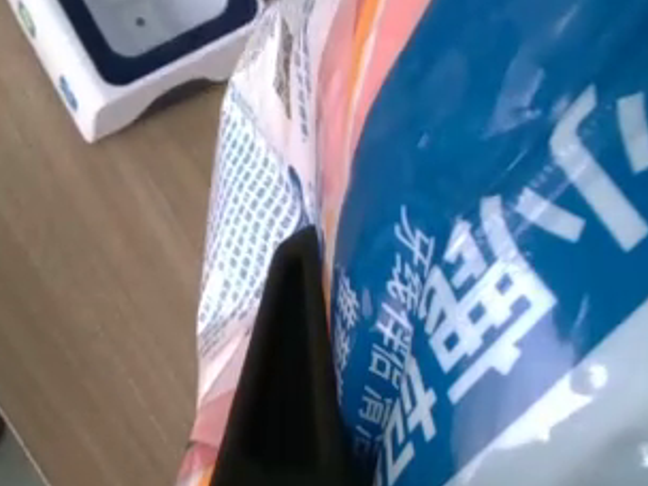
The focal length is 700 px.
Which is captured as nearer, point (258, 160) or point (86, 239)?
point (258, 160)

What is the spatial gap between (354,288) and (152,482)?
0.340 metres

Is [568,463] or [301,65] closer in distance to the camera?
[568,463]

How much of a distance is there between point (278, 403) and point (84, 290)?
32.8 centimetres

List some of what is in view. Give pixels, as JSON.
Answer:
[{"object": "packet", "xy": [557, 237]}]

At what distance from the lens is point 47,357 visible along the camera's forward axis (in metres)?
0.369

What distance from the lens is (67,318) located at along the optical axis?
37.5cm

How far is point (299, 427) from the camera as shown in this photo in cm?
7.6

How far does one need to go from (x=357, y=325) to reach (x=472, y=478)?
0.022 meters

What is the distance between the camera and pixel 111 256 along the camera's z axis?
38.7cm

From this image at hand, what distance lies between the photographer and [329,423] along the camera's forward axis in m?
0.076

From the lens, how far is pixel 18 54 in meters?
0.389

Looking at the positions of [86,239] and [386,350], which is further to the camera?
[86,239]

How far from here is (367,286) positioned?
0.243ft

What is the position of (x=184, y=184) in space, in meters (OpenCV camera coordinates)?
(-0.081, -0.034, 0.406)

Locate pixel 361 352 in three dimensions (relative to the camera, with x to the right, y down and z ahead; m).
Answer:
(0.004, 0.012, 0.075)

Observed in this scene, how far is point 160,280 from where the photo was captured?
394mm
